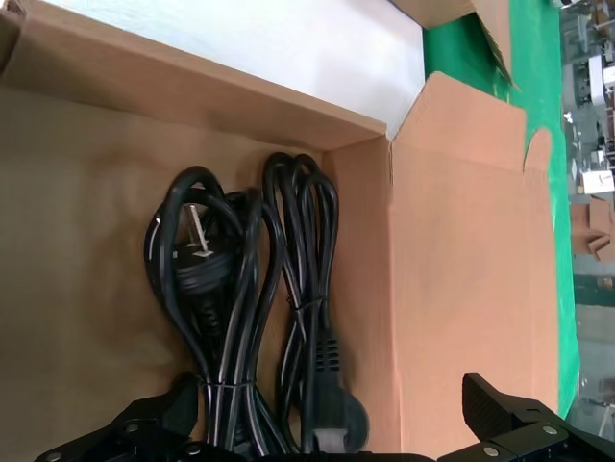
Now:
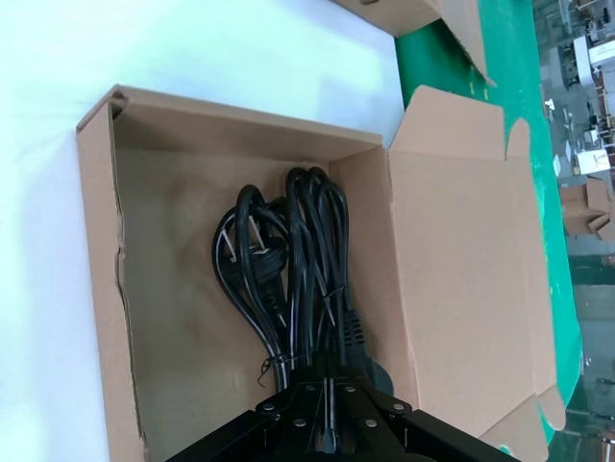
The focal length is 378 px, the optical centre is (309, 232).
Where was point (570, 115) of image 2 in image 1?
[579, 134]
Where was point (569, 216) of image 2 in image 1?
[572, 234]
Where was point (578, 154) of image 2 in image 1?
[584, 173]
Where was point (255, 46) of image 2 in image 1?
[280, 17]
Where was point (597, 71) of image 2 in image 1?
[609, 92]
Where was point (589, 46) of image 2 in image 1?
[604, 66]
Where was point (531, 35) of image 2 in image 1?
[556, 44]
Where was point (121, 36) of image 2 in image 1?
out of view
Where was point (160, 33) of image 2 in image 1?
out of view
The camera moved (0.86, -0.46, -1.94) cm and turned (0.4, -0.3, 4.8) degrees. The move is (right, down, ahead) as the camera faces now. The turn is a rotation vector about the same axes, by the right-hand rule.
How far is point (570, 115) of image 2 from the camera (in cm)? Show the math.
Same point in image 1: (579, 134)
Lens distortion: small
Without the rotation = (579, 134) rotated by (-0.4, 0.3, -4.8) degrees = (572, 114)
Disparity in x = 572 − 570 = 2 px, too small to triangulate
Depth by eye ≈ 443.9 cm
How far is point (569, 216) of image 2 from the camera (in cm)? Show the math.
Same point in image 1: (572, 234)
Lens distortion: small
Without the rotation = (572, 234) rotated by (-0.4, 0.3, -4.8) degrees = (574, 214)
Disparity in x = 574 − 569 = 5 px, too small to triangulate
Depth by eye ≈ 330.4 cm
